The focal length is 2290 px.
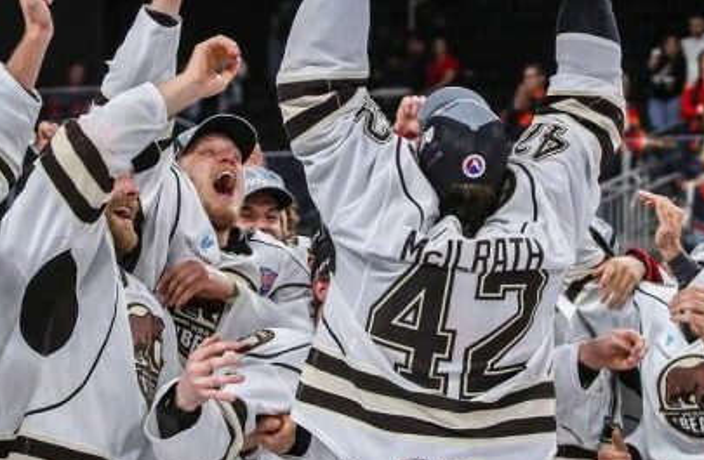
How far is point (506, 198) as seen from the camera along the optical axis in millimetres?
5559

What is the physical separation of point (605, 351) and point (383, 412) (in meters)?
1.11

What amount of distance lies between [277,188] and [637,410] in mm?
1536

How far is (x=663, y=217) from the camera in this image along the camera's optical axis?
719 cm

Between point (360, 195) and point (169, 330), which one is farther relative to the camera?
point (169, 330)

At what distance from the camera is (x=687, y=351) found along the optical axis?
7.70 metres

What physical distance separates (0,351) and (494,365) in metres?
1.63

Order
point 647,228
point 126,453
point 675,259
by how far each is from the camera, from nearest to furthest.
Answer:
1. point 126,453
2. point 675,259
3. point 647,228

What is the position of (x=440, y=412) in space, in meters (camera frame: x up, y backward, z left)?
(-0.43, -5.41, -0.21)

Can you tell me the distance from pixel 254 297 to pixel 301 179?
5.87 metres

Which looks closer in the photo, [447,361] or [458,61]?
[447,361]

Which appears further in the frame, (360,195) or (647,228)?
(647,228)

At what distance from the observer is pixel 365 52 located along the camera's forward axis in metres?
5.56

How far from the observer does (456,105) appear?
565cm

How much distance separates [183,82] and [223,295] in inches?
42.9

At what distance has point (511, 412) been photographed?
18.0ft

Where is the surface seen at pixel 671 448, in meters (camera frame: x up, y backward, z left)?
(-0.75, -7.78, -1.09)

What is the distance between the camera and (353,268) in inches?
216

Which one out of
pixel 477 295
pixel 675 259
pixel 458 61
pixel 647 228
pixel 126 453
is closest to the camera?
pixel 477 295

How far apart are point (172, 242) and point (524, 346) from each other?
1776mm

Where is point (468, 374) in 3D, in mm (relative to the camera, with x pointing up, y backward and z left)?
(-342, -5430, -276)

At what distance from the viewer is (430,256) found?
5.38 m

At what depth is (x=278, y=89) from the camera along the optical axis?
5.53 meters
